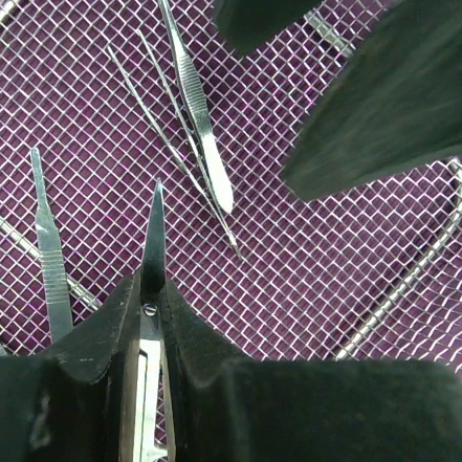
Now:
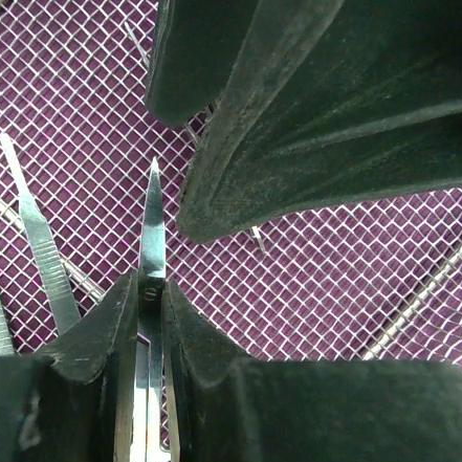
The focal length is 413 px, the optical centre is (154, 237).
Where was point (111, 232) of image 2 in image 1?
[99, 242]
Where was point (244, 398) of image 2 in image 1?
on the gripper
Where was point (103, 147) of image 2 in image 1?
[90, 163]
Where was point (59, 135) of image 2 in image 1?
[49, 153]
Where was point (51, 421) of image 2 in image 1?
on the gripper
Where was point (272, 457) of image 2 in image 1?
on the gripper
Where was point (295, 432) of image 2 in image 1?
on the gripper
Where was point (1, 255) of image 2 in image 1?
out of view
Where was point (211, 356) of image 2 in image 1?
on the gripper
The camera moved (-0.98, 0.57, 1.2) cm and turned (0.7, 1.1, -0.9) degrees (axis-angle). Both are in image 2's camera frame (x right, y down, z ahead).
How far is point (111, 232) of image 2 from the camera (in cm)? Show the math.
Same point in image 1: (99, 242)
Lens distortion: small
Without the rotation = (99, 242) rotated by (-0.7, -1.1, 0.9) degrees = (91, 246)
Disparity in x = 91 − 111 = -20 px
Pixels from centre = 91 − 154 = -63 px
Depth = (focal length × move right − pixels from centre × move ahead) / disparity = (413 × (-0.98) − (-63) × 1.2) / (-20) = (-404.74 − (-75.6)) / (-20) = -329.14 / (-20) = 16.5 cm
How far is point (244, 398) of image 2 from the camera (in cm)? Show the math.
Same point in image 1: it moves with the camera, so can't triangulate
Estimated depth ≈ 4.2 cm
